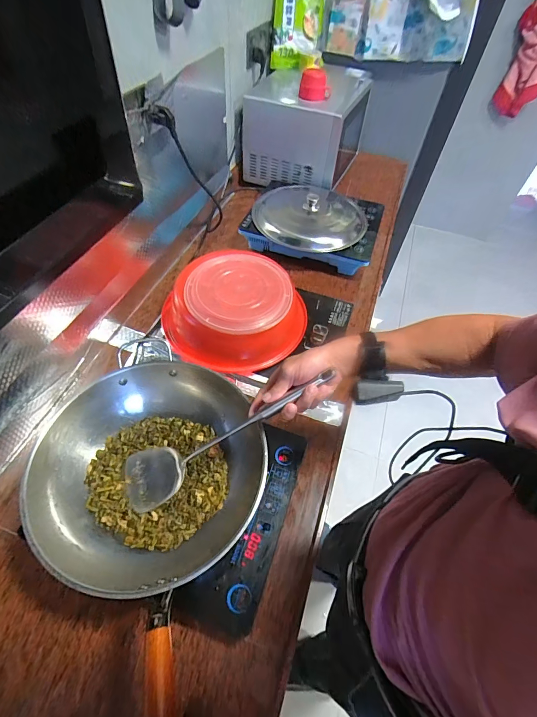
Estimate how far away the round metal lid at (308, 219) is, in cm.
104.0
